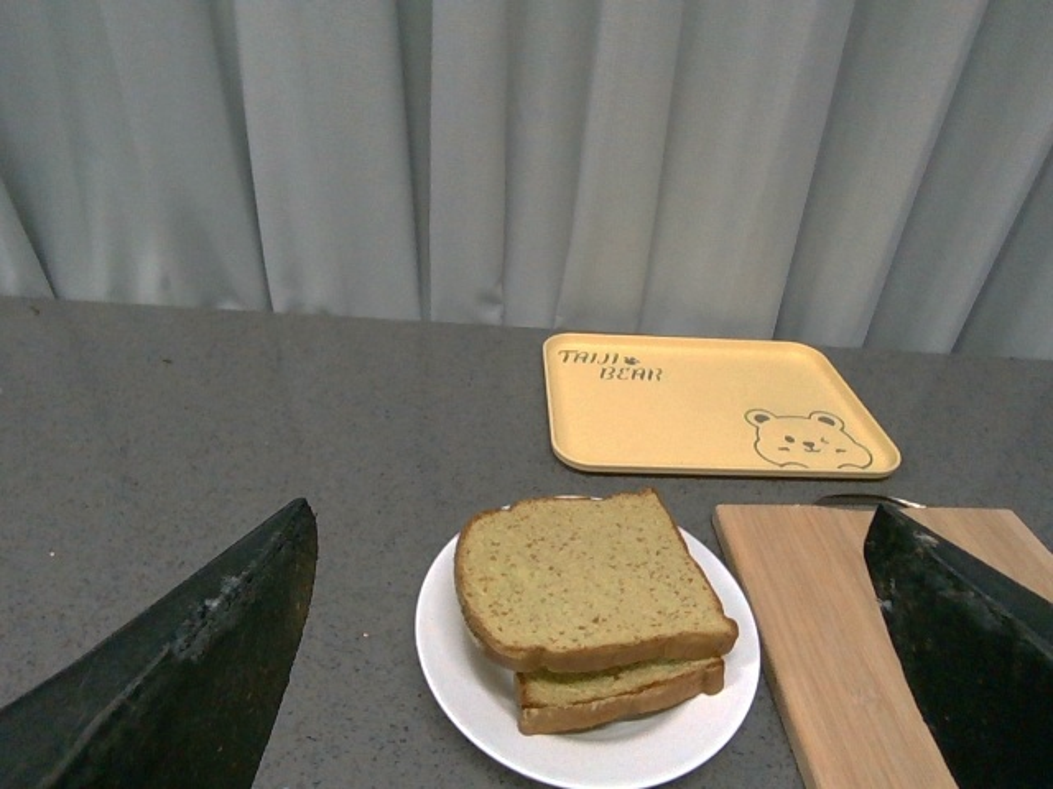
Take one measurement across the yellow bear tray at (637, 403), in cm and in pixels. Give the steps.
True size: about 31.2 cm
Opposite edges: (548, 402), (866, 410)
Size in the image = sqrt((866 - 548)^2 + (410 - 402)^2) = 318 px
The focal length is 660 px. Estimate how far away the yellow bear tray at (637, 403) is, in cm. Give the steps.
Depth = focal length * true size / size in the image = 660 * 31.2 / 318 = 64.8 cm
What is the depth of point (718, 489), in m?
0.539
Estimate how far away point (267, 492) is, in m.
0.502
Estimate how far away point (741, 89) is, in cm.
61.6
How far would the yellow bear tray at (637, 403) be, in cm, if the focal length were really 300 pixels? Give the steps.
Depth = focal length * true size / size in the image = 300 * 31.2 / 318 = 29.4 cm
